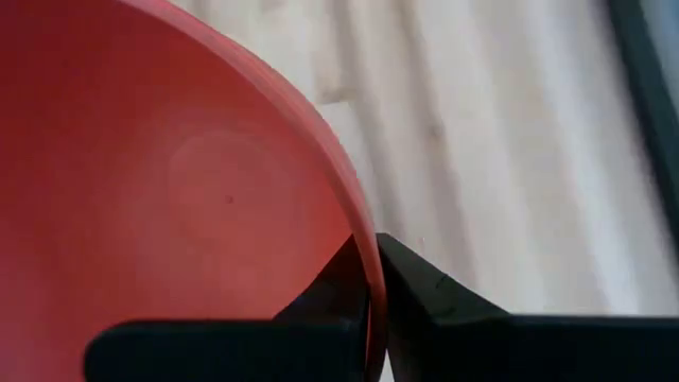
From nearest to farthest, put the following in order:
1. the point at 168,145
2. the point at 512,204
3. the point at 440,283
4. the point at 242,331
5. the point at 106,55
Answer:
the point at 242,331 < the point at 440,283 < the point at 106,55 < the point at 168,145 < the point at 512,204

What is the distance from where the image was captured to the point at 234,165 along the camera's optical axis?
13.4 centimetres

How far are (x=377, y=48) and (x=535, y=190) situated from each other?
0.170 meters

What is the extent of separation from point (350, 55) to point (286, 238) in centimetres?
20.1

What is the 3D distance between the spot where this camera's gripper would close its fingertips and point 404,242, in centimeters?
16.5

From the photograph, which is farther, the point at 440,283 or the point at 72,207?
the point at 72,207

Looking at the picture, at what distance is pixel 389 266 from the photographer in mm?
82

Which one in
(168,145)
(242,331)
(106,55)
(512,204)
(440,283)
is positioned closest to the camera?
(242,331)

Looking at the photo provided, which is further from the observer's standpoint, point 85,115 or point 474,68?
point 474,68

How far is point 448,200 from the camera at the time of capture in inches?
10.63

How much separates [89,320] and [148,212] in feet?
0.157

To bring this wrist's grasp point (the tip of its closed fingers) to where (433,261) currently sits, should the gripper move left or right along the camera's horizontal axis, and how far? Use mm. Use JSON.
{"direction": "right", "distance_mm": 62}

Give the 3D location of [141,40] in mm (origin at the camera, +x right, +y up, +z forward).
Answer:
(-64, 49, 110)

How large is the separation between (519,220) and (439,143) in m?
0.085

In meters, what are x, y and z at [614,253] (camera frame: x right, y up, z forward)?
(0.212, -0.047, 0.263)

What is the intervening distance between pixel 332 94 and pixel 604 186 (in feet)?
0.742

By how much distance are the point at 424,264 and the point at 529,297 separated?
228 mm

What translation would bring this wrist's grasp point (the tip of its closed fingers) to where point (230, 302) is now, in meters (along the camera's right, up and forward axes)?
(-0.055, -0.027, 0.031)

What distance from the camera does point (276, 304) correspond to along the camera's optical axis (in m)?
0.135

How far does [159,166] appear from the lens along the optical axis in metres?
0.136

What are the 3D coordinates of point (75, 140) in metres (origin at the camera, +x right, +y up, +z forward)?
(-0.097, 0.019, 0.125)

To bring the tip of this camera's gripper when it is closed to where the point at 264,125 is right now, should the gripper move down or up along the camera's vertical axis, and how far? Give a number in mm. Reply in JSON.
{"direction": "up", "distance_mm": 42}

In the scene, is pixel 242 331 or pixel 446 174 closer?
pixel 242 331

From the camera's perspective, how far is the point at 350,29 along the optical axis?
11.25 inches

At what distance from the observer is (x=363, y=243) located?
75 millimetres

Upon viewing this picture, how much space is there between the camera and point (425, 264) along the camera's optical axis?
0.081 metres

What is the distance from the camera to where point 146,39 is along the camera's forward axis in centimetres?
11.0
